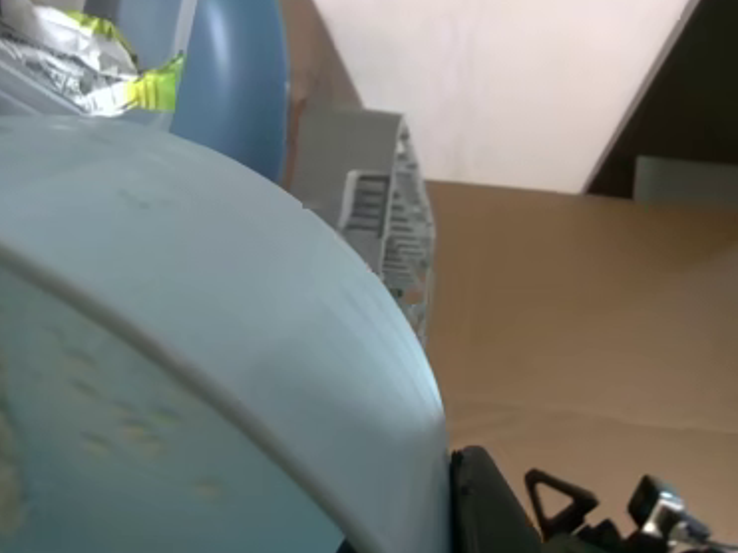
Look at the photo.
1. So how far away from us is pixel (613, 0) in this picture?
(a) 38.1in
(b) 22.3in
(b) 22.3in
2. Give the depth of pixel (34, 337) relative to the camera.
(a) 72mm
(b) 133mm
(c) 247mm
(b) 133mm
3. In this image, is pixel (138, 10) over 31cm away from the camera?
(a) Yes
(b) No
(b) No
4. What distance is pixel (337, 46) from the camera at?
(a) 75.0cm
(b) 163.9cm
(a) 75.0cm
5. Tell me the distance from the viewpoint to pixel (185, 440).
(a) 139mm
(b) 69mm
(a) 139mm
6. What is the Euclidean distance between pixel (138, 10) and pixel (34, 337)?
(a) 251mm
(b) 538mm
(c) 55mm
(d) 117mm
(d) 117mm
